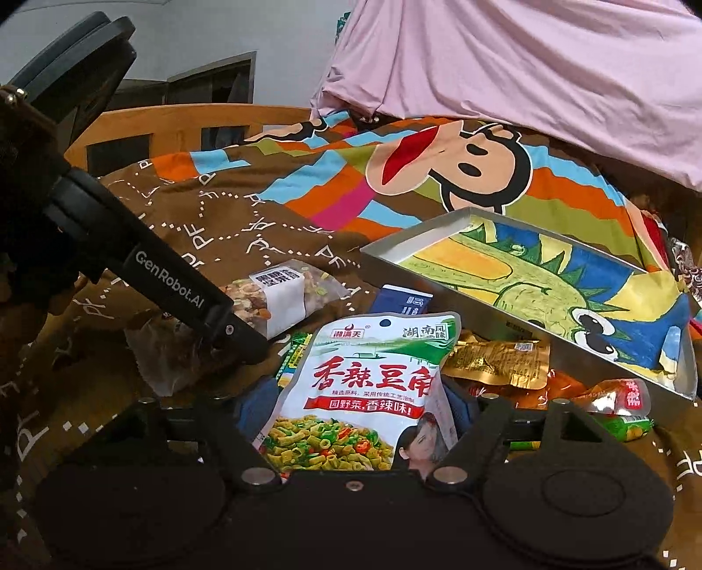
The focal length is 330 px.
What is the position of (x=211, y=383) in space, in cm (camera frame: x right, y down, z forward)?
(-7.9, 4.4, 16.4)

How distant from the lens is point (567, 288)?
33.5 centimetres

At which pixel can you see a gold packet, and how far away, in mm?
(500, 364), 198 mm

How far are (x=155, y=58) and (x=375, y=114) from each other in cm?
183.9

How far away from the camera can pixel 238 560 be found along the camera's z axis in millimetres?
34

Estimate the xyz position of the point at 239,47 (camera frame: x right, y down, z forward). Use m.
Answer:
(-0.592, -1.304, 1.218)

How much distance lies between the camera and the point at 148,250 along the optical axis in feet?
0.293

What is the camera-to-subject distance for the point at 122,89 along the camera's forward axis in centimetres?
117.5

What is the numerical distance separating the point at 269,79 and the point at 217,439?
1.604 meters

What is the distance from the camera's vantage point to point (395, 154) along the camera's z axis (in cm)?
55.2

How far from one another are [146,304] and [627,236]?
639 millimetres

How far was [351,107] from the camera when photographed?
80.9cm

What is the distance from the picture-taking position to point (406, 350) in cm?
16.6

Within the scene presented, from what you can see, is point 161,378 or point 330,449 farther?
point 161,378

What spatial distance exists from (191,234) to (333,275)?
0.529ft

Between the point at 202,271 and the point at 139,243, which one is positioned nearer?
the point at 139,243

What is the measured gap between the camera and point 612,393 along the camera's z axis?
0.459 feet

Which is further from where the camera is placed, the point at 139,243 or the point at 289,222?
the point at 289,222
